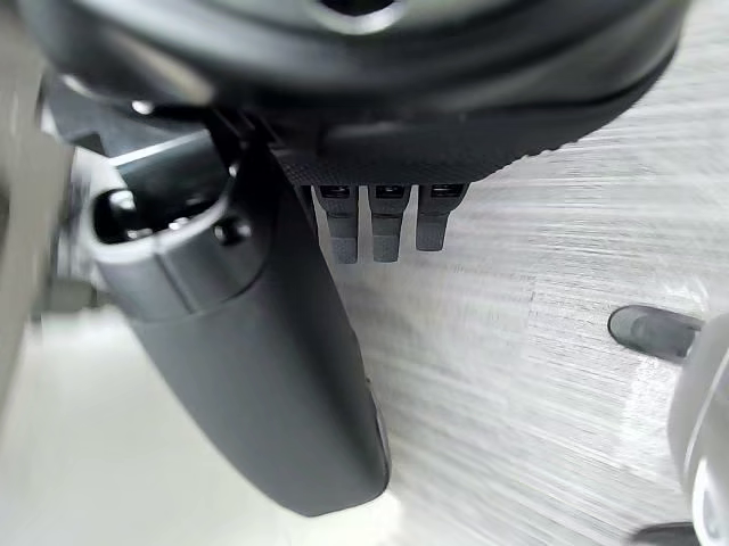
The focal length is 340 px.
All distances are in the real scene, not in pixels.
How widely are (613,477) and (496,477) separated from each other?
0.601ft

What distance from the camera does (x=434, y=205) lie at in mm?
131

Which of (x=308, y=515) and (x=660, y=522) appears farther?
(x=660, y=522)

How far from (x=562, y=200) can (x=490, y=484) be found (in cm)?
52.0

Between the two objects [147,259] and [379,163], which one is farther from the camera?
[379,163]

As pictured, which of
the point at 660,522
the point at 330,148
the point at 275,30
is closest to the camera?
the point at 275,30

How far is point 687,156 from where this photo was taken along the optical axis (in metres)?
0.50

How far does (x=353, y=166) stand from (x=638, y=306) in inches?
23.93

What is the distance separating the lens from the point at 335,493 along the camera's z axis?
0.07m

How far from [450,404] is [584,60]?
696 mm

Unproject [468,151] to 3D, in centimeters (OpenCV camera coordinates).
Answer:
(1.9, -2.5, 6.6)

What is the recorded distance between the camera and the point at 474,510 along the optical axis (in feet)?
2.08

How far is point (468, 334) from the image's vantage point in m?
0.66

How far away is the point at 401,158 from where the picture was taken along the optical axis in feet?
0.23

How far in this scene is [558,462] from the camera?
1.847ft

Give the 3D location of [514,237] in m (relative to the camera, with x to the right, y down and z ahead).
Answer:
(0.264, -0.076, 0.625)

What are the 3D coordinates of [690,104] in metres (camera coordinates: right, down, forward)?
(0.481, -0.262, 0.499)

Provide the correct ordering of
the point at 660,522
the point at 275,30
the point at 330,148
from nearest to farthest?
the point at 275,30 → the point at 330,148 → the point at 660,522

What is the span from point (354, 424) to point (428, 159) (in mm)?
57

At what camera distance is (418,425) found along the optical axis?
705 mm

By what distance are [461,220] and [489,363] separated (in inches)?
11.10

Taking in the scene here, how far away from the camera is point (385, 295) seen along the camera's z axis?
2.536ft

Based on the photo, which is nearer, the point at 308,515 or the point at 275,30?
the point at 275,30
